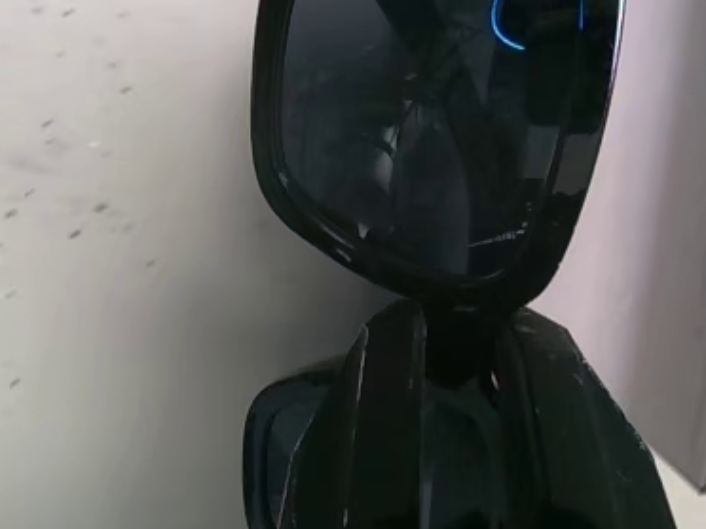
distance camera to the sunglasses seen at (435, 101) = 111 mm
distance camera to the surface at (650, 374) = 218 mm
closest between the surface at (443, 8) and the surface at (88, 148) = the surface at (443, 8)
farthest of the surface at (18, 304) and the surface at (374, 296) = the surface at (374, 296)
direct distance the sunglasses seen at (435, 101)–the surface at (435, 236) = 21 mm
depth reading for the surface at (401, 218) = 118 mm
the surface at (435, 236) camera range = 117 mm
